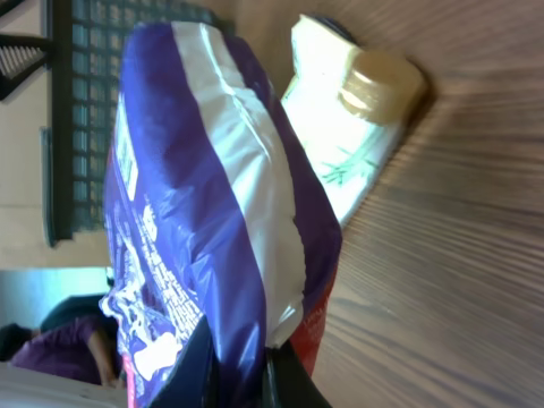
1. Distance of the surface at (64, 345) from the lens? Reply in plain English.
The distance from the camera to the surface at (64, 345) is 147.9 cm.
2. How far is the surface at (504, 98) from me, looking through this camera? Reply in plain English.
From the viewpoint of this photo, the surface at (504, 98) is 19.0 cm away.
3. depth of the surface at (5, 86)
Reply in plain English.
The distance between the lens and the surface at (5, 86) is 32.4 cm.
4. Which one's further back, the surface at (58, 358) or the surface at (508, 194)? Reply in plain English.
Given the surface at (58, 358) and the surface at (508, 194), the farther one from the lens is the surface at (58, 358).
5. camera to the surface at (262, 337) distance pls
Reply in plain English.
The surface at (262, 337) sits 6.6 cm from the camera.
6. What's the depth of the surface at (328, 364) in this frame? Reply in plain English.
The distance between the lens and the surface at (328, 364) is 33.3 cm.
